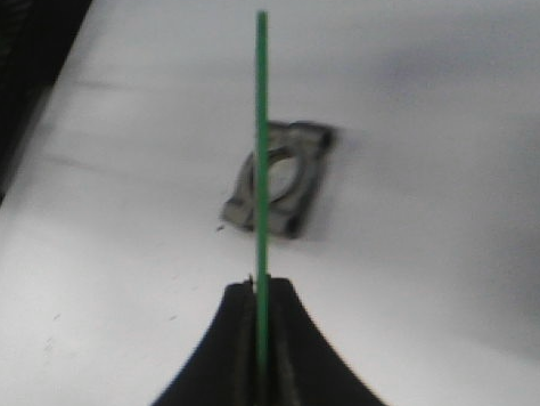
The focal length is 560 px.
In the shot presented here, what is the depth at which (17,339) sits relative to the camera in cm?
34.7

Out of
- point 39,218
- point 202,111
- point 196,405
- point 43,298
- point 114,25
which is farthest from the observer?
point 114,25

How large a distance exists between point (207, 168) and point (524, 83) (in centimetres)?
15.9

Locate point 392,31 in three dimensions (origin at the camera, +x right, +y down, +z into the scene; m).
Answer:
(0.058, -0.082, 0.266)

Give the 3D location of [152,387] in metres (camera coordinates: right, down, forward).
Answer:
(-0.057, 0.089, 0.278)

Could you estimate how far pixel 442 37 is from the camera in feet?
0.821

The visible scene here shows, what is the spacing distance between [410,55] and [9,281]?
0.948ft

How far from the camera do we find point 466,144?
9.04 inches

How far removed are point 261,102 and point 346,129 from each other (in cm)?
15.0

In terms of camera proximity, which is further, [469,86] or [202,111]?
[202,111]

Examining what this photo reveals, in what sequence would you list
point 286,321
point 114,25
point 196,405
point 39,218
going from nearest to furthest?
point 196,405, point 286,321, point 39,218, point 114,25

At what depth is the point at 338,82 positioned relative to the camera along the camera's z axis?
0.898 ft

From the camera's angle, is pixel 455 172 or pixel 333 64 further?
pixel 333 64

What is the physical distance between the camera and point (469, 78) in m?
0.237

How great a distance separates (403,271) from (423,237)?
16mm

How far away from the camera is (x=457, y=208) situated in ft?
0.733

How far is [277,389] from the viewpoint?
0.276ft

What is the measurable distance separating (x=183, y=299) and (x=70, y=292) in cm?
9.1

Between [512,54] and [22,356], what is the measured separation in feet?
1.017

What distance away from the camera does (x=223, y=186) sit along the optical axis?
0.963 feet

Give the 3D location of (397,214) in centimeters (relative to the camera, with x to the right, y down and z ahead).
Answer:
(5.3, 0.5, 23.6)

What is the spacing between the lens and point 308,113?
0.278m

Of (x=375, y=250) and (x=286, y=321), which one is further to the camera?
(x=375, y=250)
